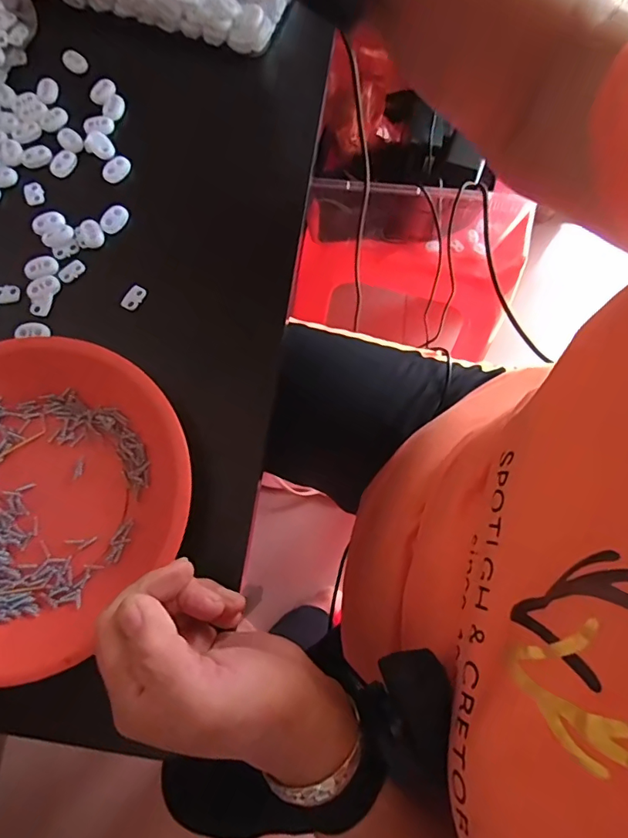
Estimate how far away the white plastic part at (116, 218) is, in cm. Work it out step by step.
Endpoints: (125, 207), (104, 232)
Physical span ~ 2.4 cm
Span in pixels = sqrt((125 - 104)**2 + (232 - 207)**2) = 33 px
Focal length ~ 480 px
Depth = focal length * physical span / span in pixels = 480 * 2.4 / 33 = 34.9 cm
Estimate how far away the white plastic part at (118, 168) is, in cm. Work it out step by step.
Endpoints: (103, 179), (129, 160)
Physical span ~ 2.4 cm
Span in pixels = sqrt((129 - 103)**2 + (179 - 160)**2) = 32 px
Depth = focal length * physical span / span in pixels = 480 * 2.4 / 32 = 36.0 cm
